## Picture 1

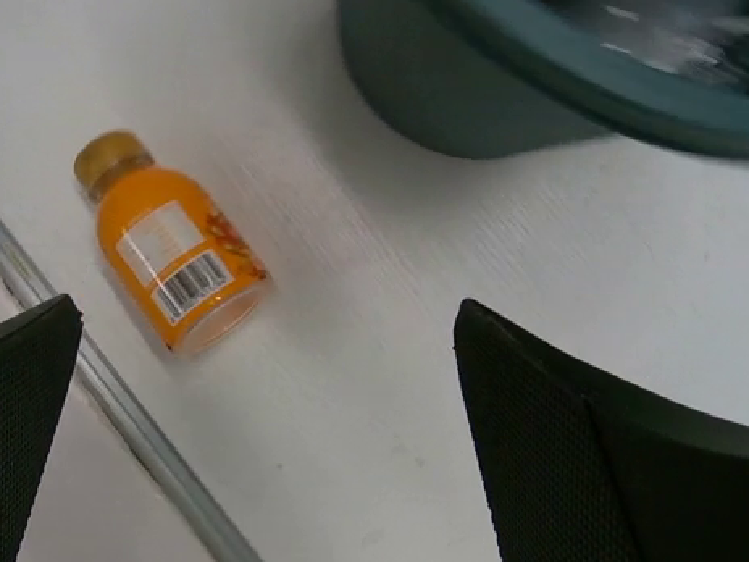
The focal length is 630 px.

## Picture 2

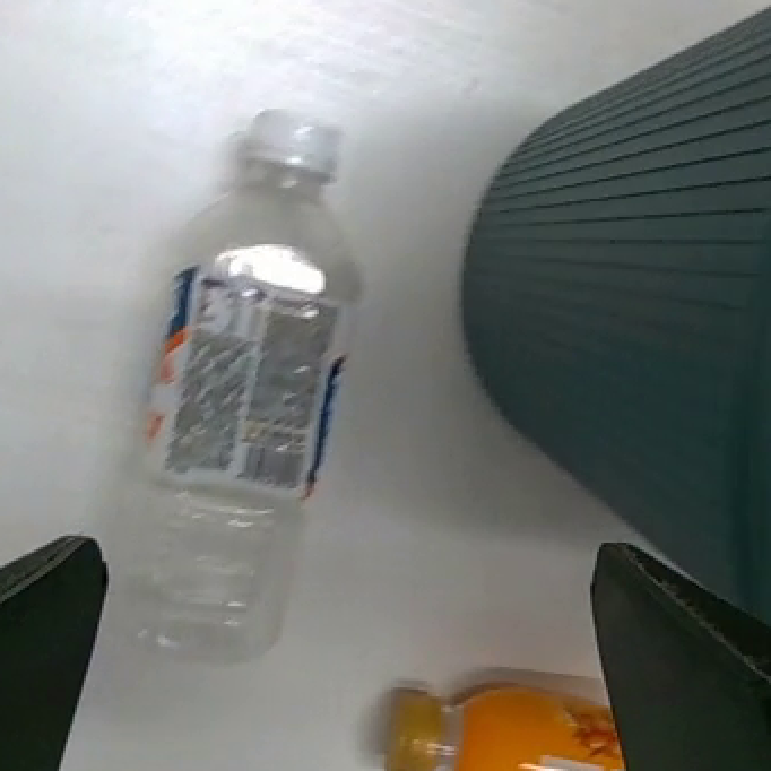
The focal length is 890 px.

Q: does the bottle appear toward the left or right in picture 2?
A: right
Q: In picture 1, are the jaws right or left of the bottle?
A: right
